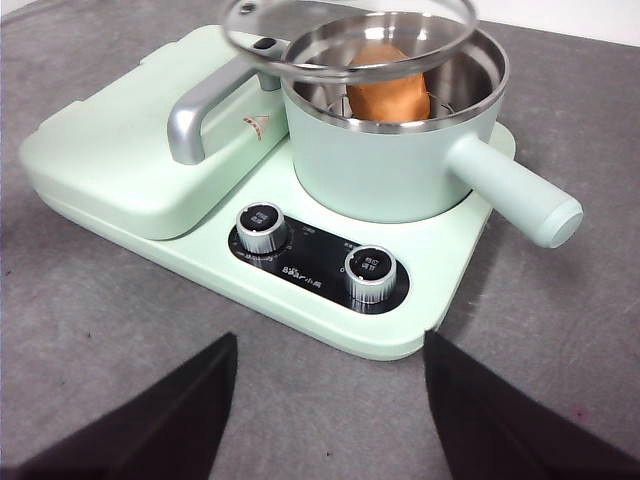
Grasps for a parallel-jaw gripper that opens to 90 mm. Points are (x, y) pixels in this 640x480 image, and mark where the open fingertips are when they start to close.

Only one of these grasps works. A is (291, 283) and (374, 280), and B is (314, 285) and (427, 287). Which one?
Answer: B

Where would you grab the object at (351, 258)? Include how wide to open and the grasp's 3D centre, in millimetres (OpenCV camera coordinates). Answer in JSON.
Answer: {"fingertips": [[329, 275], [412, 280]], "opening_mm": 54, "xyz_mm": [28, 26, 293]}

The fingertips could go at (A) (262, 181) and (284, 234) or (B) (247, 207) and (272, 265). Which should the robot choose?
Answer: B

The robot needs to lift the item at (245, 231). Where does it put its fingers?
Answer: [[225, 213], [304, 256]]

